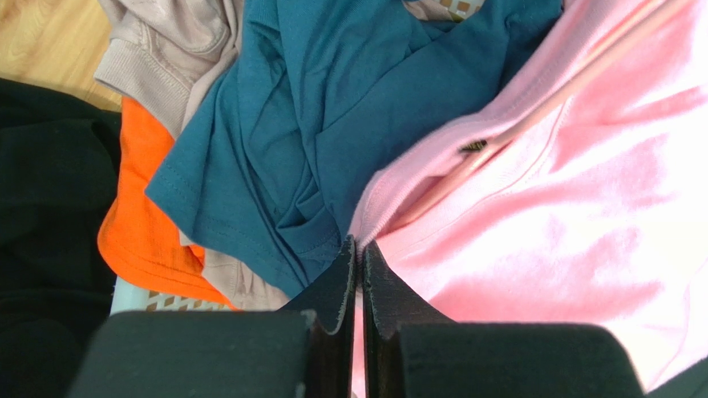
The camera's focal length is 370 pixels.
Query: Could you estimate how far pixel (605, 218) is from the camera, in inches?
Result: Approx. 6.5 inches
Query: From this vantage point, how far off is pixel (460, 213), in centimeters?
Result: Approx. 17.8 centimeters
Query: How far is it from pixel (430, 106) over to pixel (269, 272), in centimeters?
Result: Approx. 14.4 centimeters
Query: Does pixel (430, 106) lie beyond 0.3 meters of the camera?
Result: No
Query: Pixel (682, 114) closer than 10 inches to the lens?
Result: Yes
